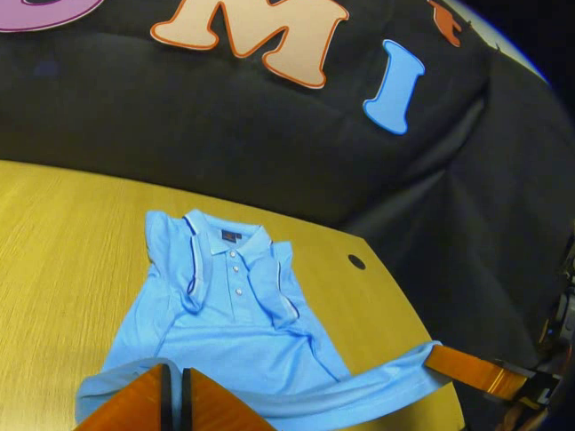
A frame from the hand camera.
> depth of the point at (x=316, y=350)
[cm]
31.5 centimetres.
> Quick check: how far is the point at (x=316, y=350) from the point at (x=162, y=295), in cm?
20.3 centimetres.
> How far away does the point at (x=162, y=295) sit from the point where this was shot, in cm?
26.7 centimetres.
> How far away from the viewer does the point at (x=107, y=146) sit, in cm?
42.4 centimetres.
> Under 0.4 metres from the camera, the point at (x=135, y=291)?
Yes.
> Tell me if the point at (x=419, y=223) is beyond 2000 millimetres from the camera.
No.
